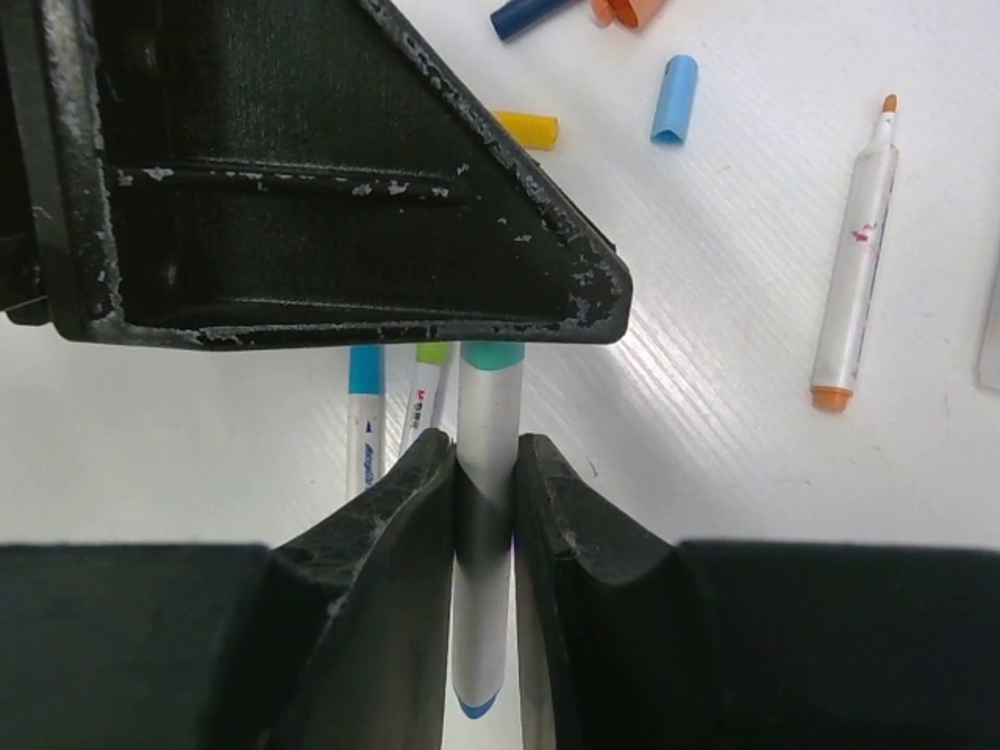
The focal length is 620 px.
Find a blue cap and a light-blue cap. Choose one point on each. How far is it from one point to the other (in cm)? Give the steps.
Blue cap: pixel (672, 117), depth ~ 22.4 cm
Light-blue cap: pixel (366, 375), depth ~ 24.4 cm
Gap across the image ~ 15.0 cm
Depth gap = 24.4 - 22.4 = 2.0 cm
Distance = sqrt(gap across the image**2 + depth gap**2) = sqrt(15.0**2 + 2.0**2) = 15.1 cm
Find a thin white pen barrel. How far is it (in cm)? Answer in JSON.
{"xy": [488, 394], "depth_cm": 12.6}
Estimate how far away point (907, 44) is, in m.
0.218
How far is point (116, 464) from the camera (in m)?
0.274
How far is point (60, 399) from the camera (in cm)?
28.4
